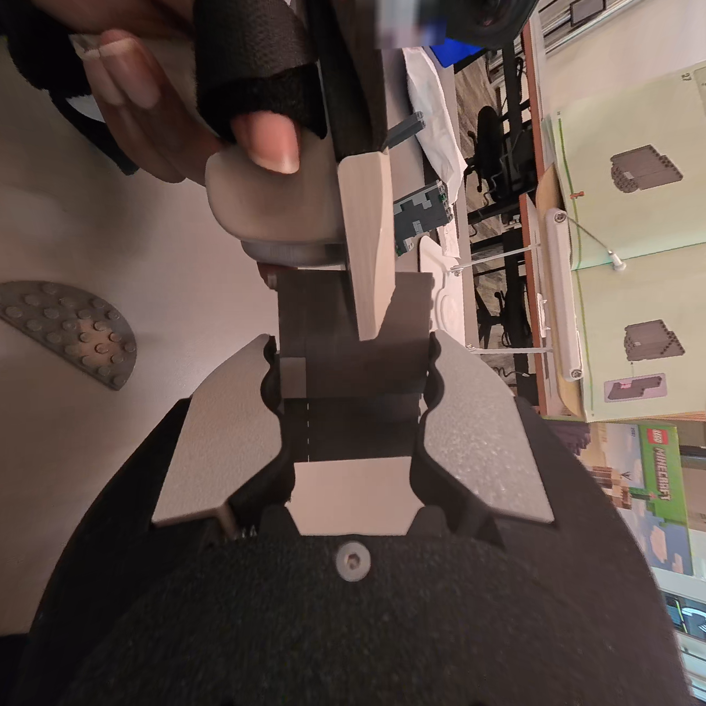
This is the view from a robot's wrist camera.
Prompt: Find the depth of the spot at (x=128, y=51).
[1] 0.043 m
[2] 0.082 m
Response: 2

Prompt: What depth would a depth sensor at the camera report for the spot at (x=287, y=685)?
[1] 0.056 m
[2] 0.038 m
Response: 2

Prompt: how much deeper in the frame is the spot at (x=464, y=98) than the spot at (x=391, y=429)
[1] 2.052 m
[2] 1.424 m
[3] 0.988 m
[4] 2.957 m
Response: 4

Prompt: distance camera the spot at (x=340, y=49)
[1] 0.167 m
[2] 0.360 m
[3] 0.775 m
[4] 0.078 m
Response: 4

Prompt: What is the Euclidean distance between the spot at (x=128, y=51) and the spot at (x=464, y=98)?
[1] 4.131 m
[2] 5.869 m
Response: 1

